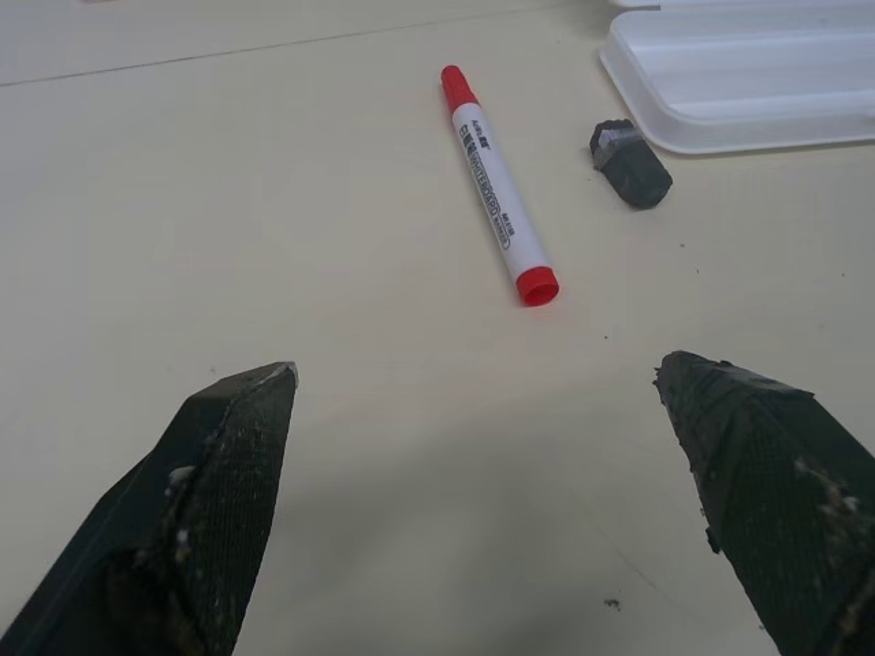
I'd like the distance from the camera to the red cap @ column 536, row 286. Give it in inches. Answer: Maybe 7.0 inches.
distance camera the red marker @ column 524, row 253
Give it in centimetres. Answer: It's about 18.6 centimetres away.
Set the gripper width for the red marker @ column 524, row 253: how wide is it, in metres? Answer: Around 0.013 metres, I'd say.
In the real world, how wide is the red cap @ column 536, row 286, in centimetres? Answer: 1.3 centimetres
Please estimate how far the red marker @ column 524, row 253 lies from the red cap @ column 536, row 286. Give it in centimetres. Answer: Best guess: 1.5 centimetres.
